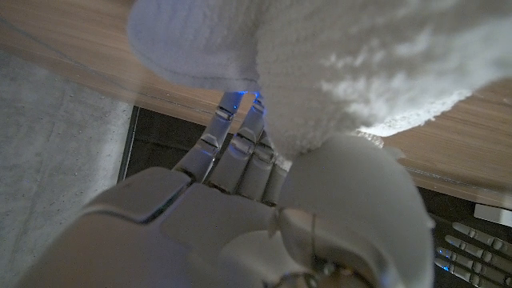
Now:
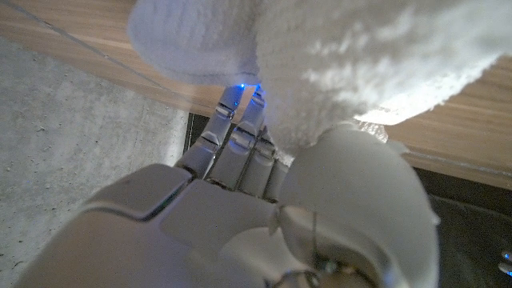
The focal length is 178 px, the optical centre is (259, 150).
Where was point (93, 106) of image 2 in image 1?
out of view
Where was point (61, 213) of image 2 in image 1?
out of view
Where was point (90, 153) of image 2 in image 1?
out of view
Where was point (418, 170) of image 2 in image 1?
hidden
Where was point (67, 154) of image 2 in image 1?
out of view
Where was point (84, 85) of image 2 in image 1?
out of view
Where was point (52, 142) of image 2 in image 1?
out of view
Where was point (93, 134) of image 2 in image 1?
out of view
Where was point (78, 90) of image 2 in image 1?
out of view
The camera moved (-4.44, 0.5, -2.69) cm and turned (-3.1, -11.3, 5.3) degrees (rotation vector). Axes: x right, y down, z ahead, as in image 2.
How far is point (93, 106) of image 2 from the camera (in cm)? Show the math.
In image 1: out of view, so can't triangulate
Estimated depth ≈ 44.8 cm
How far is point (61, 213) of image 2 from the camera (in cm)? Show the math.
In image 1: out of view, so can't triangulate
Estimated depth ≈ 43.3 cm
